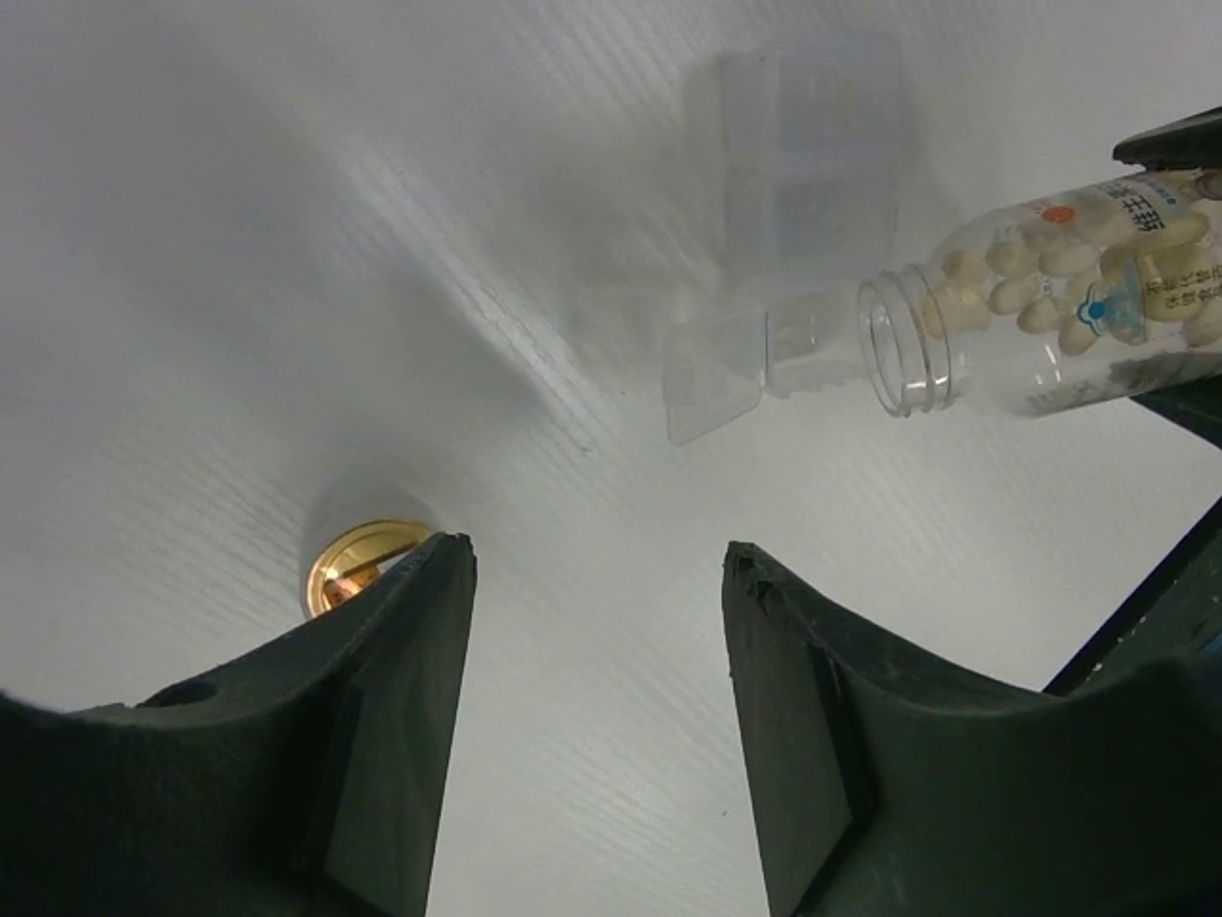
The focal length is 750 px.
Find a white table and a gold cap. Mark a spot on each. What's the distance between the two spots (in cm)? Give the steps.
White table: pixel (230, 228), depth ≈ 15.9 cm
Gold cap: pixel (352, 560), depth ≈ 18.0 cm
Offset in the image plane ≈ 7.6 cm
Depth offset = 18.0 − 15.9 = 2.1 cm
Distance = √(offset in the image plane² + depth offset²) = √(7.6² + 2.1²) = 7.9 cm
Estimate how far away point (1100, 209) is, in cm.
16.2
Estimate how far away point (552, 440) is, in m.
0.203
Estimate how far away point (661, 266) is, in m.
0.200
